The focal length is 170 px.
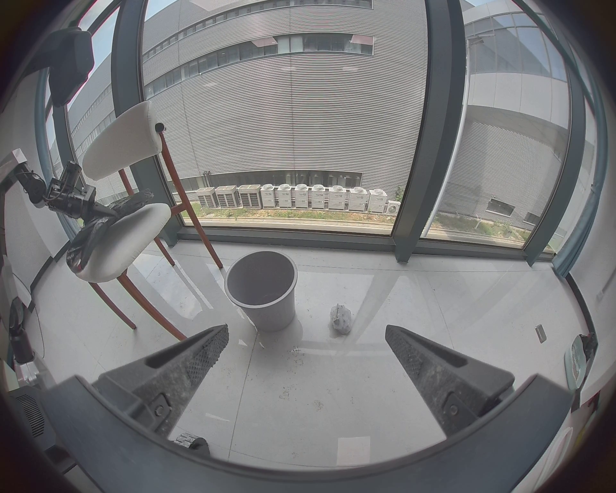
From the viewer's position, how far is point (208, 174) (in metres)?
0.685

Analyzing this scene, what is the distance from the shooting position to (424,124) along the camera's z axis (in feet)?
1.415

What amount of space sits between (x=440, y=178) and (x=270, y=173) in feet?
2.148

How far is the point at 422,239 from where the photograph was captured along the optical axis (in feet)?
2.512

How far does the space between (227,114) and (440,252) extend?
3.914 feet

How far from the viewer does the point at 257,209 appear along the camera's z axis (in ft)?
2.626

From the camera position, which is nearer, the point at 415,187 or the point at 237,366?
the point at 237,366

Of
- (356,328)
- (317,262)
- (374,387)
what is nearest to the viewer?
(374,387)

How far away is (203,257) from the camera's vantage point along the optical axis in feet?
2.352

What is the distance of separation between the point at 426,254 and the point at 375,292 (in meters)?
0.427

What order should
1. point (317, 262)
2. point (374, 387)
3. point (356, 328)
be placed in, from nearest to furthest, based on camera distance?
point (374, 387), point (356, 328), point (317, 262)

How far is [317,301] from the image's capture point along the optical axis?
55.8cm

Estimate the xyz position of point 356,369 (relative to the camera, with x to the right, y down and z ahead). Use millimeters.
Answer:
(133, 332, 378)

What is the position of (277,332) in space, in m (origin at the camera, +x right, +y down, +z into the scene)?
(-0.092, 0.258, 0.465)

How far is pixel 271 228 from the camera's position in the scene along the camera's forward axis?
85.1 cm

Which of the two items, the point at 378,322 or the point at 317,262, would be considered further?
the point at 317,262

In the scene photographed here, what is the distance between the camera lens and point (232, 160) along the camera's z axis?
0.637 metres

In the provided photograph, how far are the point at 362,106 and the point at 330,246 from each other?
59.4cm

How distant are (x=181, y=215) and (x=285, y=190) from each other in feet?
2.112

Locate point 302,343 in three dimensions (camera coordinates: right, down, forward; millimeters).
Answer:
(-15, 279, 441)

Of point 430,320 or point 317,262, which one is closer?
point 430,320

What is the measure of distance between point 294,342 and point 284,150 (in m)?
0.678

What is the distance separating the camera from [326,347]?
0.433m
